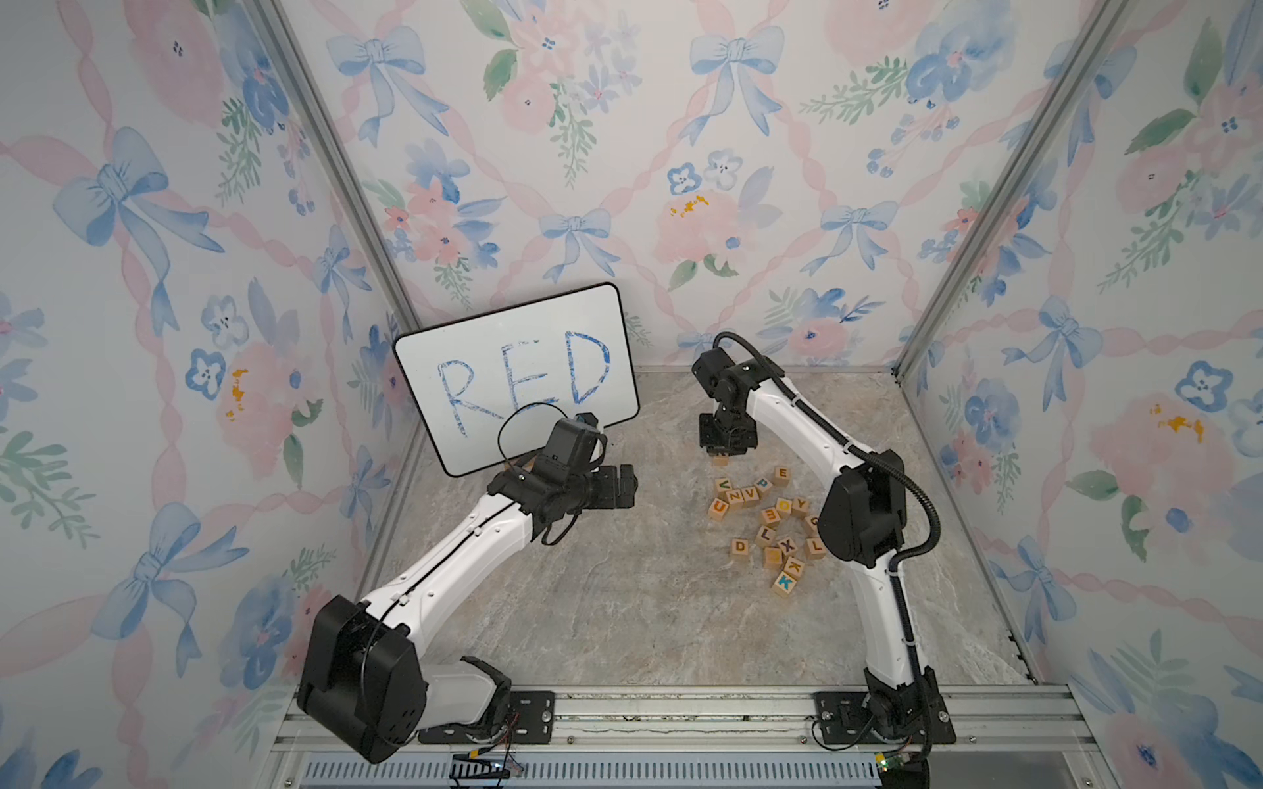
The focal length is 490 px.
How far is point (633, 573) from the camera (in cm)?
90.9
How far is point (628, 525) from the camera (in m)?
0.970
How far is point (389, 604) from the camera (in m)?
0.436
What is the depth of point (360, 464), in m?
0.969
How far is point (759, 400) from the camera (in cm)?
68.8
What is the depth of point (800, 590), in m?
0.892
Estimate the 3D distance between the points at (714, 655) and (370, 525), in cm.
72.3
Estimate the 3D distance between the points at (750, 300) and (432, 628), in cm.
92.4
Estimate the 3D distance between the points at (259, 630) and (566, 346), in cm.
65.0
